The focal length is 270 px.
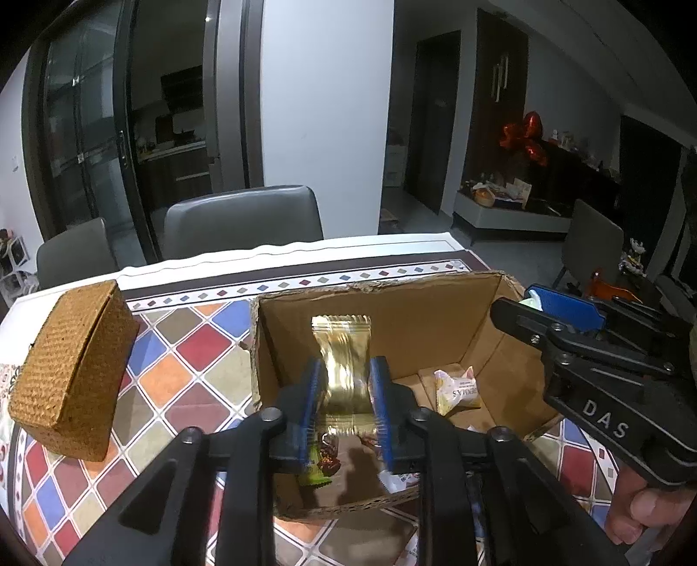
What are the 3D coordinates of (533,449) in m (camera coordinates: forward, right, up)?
(0.219, 0.222, -0.181)

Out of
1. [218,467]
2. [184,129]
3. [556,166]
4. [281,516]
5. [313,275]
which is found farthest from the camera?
[184,129]

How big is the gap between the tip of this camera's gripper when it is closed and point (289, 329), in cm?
8.8

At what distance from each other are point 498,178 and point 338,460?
269.2 centimetres

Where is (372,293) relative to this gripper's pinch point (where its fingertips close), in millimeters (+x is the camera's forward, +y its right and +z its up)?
(73, 21, 37)

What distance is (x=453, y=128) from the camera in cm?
205.9

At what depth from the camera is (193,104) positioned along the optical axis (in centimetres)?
222.9

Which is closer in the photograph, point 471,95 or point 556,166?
point 471,95

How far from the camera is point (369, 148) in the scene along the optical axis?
1142 mm

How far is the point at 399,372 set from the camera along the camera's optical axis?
28.8 cm

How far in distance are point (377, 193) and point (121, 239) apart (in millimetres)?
1530

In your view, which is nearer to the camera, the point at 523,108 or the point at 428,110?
the point at 523,108

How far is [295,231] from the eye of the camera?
1.880 ft

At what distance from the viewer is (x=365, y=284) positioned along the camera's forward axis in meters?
0.202

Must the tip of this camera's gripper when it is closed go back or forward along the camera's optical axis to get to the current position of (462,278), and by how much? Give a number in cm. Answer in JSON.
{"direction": "forward", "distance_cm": 8.8}

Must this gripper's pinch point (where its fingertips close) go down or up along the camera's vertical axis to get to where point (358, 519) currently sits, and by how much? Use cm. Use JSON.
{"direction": "down", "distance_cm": 16.8}

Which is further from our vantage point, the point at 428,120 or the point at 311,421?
the point at 428,120

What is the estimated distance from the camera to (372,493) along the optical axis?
0.196m

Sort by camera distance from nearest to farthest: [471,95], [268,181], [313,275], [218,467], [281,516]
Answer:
[218,467]
[281,516]
[313,275]
[268,181]
[471,95]

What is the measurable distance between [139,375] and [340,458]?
0.289 m

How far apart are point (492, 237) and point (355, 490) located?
2577mm

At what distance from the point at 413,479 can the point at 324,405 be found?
0.513 feet

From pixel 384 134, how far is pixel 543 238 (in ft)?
7.961

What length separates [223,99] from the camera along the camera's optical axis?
94.7 cm

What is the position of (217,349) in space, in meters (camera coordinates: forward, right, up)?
(0.329, -0.173, -0.073)

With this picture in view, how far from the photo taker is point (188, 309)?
15.25 inches

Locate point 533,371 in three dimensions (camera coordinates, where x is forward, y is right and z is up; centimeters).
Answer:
(19.7, 17.5, -7.0)
